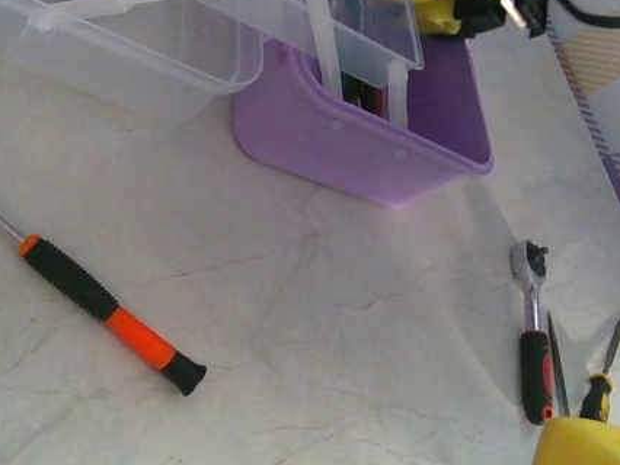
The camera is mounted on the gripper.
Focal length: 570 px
If the robot exchanged the positions of the red-handled ratchet located at (531, 321) and the black-orange screwdriver located at (99, 300), would the red-handled ratchet located at (531, 321) appear on the left or right of the black-orange screwdriver located at (99, 300)?
left
Which way, left or right, would the red-handled ratchet located at (531, 321) travel in the picture if someone kicked it straight away from the black-orange screwdriver located at (99, 300)?
right
